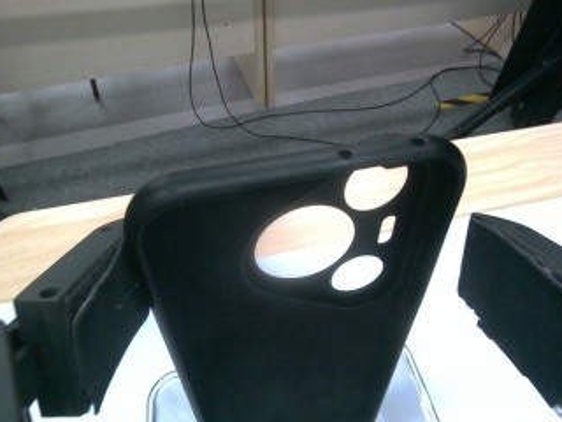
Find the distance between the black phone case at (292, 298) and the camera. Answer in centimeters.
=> 9.4 centimetres.
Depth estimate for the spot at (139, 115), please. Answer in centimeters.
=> 156.6 centimetres.
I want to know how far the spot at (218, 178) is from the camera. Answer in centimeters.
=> 6.9 centimetres.
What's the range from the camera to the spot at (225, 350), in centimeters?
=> 9.7 centimetres.
